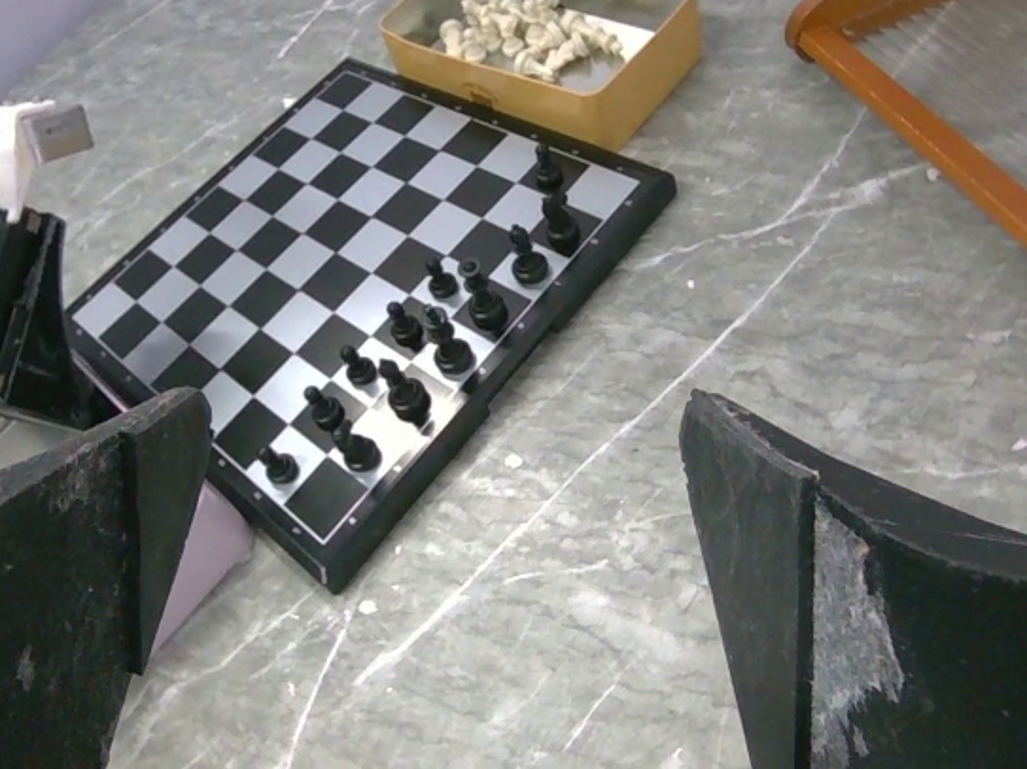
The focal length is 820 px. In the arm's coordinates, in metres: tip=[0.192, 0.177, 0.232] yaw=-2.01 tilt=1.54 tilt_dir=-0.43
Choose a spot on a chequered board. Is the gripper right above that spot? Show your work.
Chequered board: at (379, 184)
Where the gripper would land: (612, 703)
Offset right in the picture ≈ -0.112 m
Offset up in the picture ≈ 0.303 m
Picture right, in the arm's axes = (cos(yaw), sin(yaw)) = (cos(-2.01), sin(-2.01)) = (-0.425, -0.905)
Picture up, in the arm's axes = (-sin(yaw), cos(yaw)) = (0.905, -0.425)
Move = offset right × picture right + offset up × picture up = -0.112 × (-0.425, -0.905) + 0.303 × (0.905, -0.425) = (0.322, -0.027) m
New position = tip + move = (0.192, 0.177) + (0.322, -0.027) = (0.514, 0.150) m
Length of the move = √(0.322² + (-0.027)²) = 0.323 m
Lined up (within 0.02 m)? 0.323 ≥ 0.02, so no
